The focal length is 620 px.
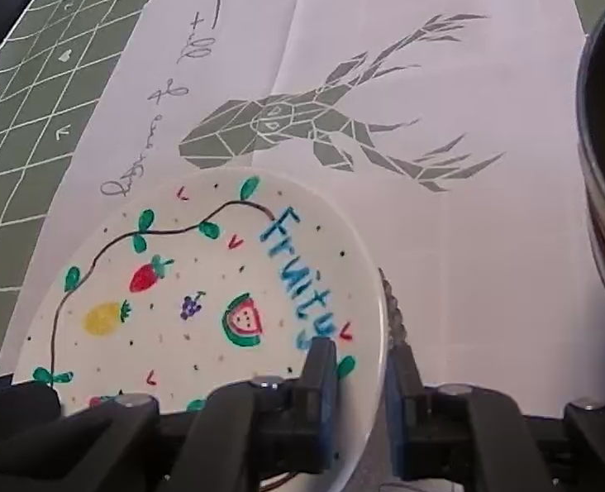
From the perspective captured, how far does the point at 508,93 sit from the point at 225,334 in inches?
5.97

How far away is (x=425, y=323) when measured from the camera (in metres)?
0.20

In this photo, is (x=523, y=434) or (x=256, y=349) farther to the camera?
(x=256, y=349)

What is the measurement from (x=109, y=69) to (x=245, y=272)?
0.28 m

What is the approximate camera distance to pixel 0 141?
0.43 m

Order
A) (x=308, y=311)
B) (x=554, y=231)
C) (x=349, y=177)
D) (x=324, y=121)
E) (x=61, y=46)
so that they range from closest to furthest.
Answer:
(x=308, y=311)
(x=554, y=231)
(x=349, y=177)
(x=324, y=121)
(x=61, y=46)

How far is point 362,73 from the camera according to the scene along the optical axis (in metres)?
0.29

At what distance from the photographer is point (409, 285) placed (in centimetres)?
21.5

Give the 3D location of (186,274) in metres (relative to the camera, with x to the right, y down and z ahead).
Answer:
(-0.038, 0.010, 0.201)

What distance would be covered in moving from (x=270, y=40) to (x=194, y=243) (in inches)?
7.00

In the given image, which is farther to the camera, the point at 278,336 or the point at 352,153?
the point at 352,153

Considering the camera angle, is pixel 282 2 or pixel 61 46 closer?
pixel 282 2

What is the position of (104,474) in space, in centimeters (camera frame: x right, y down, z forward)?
(-2.5, 2.8, 7.0)

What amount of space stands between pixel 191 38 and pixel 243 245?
23.5 centimetres

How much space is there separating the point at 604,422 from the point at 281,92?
254 millimetres

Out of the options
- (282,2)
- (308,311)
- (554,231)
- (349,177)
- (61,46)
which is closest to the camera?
(308,311)

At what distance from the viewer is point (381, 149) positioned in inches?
10.04

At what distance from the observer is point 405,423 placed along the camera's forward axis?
0.10 m

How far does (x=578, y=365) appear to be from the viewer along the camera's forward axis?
0.568ft

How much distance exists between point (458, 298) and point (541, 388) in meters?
0.04

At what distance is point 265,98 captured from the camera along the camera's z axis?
1.004 feet

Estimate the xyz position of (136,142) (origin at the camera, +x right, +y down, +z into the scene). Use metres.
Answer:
(-0.094, -0.057, 0.339)

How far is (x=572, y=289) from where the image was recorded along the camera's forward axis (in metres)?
0.19
